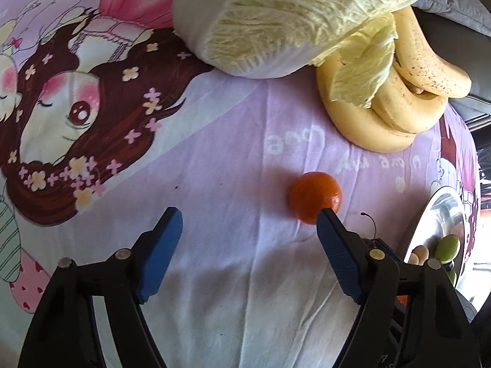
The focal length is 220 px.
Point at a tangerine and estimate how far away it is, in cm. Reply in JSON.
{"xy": [314, 196], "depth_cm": 13.3}
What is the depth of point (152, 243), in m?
0.08
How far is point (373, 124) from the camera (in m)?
0.17
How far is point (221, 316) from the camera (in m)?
0.12
